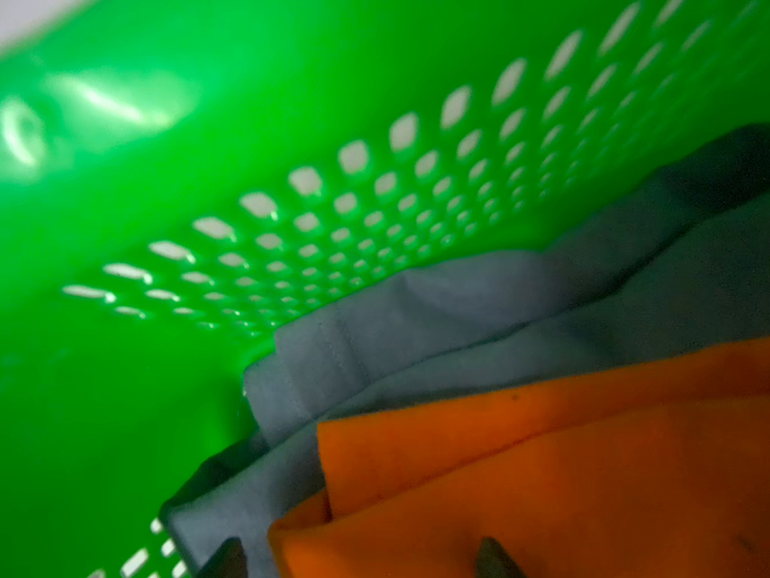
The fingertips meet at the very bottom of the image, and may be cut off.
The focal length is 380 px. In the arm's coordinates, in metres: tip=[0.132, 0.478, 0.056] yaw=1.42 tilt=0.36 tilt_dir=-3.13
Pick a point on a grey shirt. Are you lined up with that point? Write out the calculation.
Grey shirt: pixel (462, 309)
Spot straight below the gripper: (358, 559)
Offset right in the image ~ 0.031 m
Offset up in the image ~ 0.056 m
Image right, in the arm's axes = (cos(yaw), sin(yaw)) = (cos(1.42), sin(1.42)) = (0.150, 0.989)
Image up, in the arm's axes = (-sin(yaw), cos(yaw)) = (-0.989, 0.150)
Move = offset right * image right + offset up * image up = 0.031 * (0.150, 0.989) + 0.056 * (-0.989, 0.150) = (-0.051, 0.039) m
Goal = tip + move = (0.132, 0.478) + (-0.051, 0.039) = (0.081, 0.517) m
Length of the move = sqrt((-0.051)**2 + 0.039**2) = 0.064 m
Lined up (within 0.02 m)? 0.064 >= 0.02, so no
